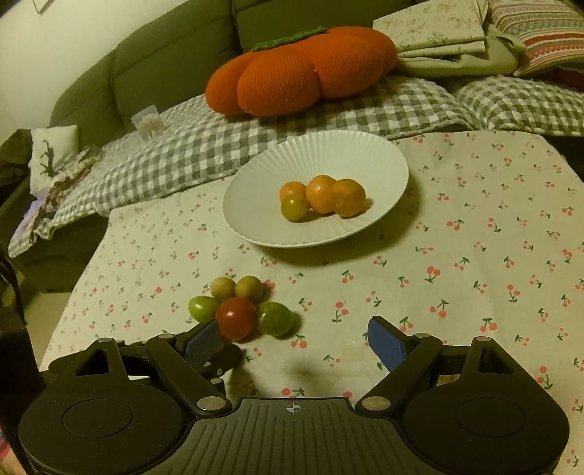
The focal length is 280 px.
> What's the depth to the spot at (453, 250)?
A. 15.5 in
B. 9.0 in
B
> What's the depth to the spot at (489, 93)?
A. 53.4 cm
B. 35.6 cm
B
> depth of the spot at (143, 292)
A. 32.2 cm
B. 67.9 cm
A
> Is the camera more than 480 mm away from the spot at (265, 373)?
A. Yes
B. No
B
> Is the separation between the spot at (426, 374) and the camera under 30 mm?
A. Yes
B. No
B
